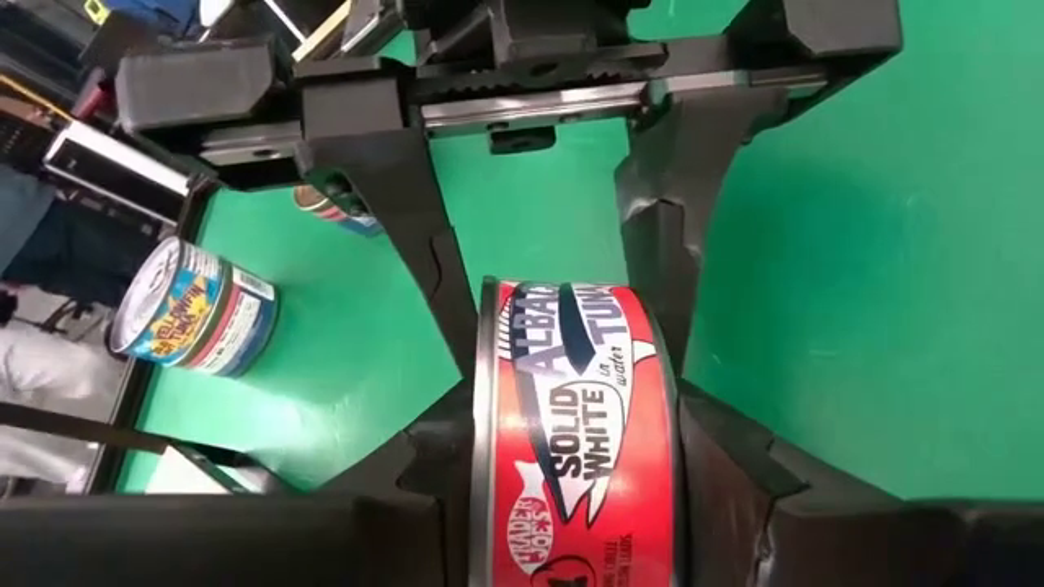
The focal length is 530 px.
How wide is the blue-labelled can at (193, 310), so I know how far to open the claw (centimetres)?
10.6 centimeters.
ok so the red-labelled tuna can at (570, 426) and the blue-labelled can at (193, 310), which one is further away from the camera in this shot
The blue-labelled can.
